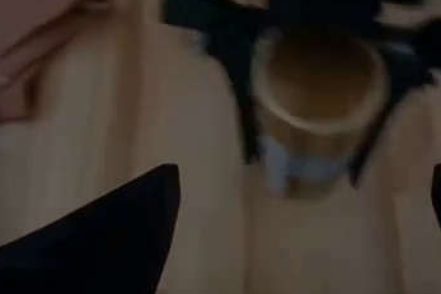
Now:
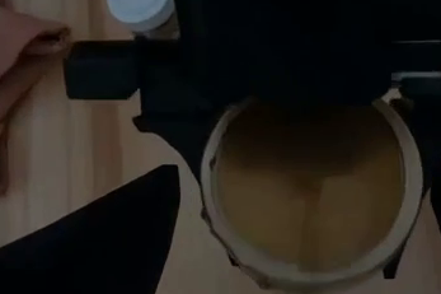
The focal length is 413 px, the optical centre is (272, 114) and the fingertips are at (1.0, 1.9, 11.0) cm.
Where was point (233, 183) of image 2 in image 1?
[274, 77]
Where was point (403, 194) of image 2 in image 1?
[369, 87]
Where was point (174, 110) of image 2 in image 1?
[233, 40]
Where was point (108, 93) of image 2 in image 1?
[197, 23]
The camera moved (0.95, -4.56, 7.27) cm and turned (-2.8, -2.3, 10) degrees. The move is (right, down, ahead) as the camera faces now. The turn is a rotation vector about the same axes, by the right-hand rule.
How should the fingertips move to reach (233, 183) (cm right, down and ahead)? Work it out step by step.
Match in image 1: (274, 77)
Lens distortion: small
Without the rotation = (274, 77) rotated by (2.8, 2.3, -10) degrees = (282, 55)
Disparity in y = 55 - 183 = -128 px
Pixels from centre = 55 - 114 = -59 px
Depth = (focal length * move down - pixels from centre * move ahead) / disparity = (413 * (-4.56) - (-59) * 7.27) / (-128) = (-1883.28 - (-428.93)) / (-128) = -1454.35 / (-128) = 11.4 cm
Right of the camera = (x - centre x) * depth / focal length = (233 - 272) * 11.4 / 413 = -1.1 cm
Down from the camera = (y - centre y) * depth / focal length = (183 - 114) * 11.4 / 413 = 1.9 cm
Offset = (right, down, depth) - fingertips = (-1.1, 1.9, 11.4) - (1.0, 1.9, 11.0) = (-2.1, 0.0, 0.4) cm
Is that point where the fingertips would close? maybe
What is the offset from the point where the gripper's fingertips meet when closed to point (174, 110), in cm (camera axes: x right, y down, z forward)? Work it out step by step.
Match in image 1: (233, 40)
Lens distortion: small
Without the rotation = (233, 40) rotated by (2.8, 2.3, -10) degrees = (235, 26)
Disparity in y = 26 - 110 = -84 px
Pixels from centre = 26 - 114 = -88 px
Depth = (focal length * move down - pixels from centre * move ahead) / disparity = (413 * (-4.56) - (-88) * 7.27) / (-84) = (-1883.28 - (-639.76)) / (-84) = -1243.52 / (-84) = 14.8 cm
Right of the camera = (x - centre x) * depth / focal length = (174 - 272) * 14.8 / 413 = -3.5 cm
Down from the camera = (y - centre y) * depth / focal length = (110 - 114) * 14.8 / 413 = -0.1 cm
Offset = (right, down, depth) - fingertips = (-3.5, -0.1, 14.8) - (1.0, 1.9, 11.0) = (-4.5, -2.0, 3.8) cm
Is that point where the fingertips would close? no
